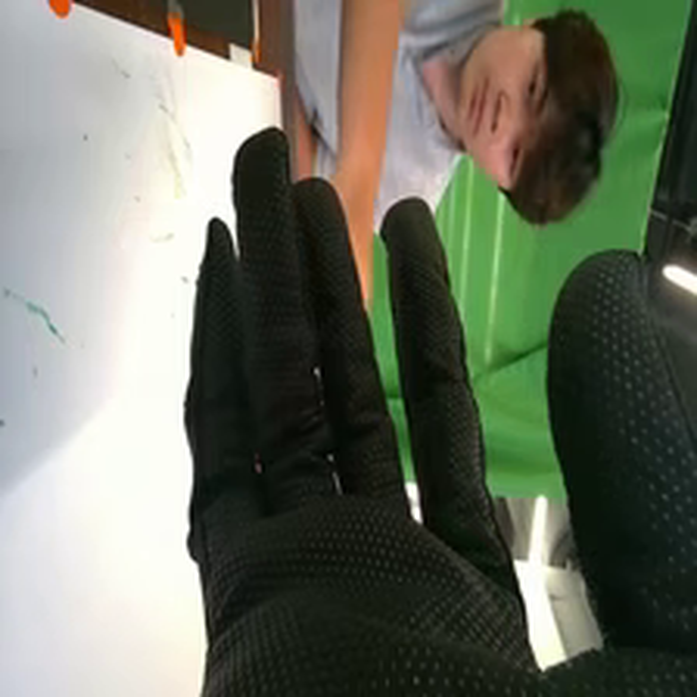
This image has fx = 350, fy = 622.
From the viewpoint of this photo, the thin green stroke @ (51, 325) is 15.0 centimetres away.
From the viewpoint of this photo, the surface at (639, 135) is 142.7 centimetres away.
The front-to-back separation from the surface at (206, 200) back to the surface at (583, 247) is 128.4 centimetres.
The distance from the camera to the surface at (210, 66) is 26.1 centimetres.
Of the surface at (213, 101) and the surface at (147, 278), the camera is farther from the surface at (213, 101).
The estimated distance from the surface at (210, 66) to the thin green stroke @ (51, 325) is 15.9 centimetres.
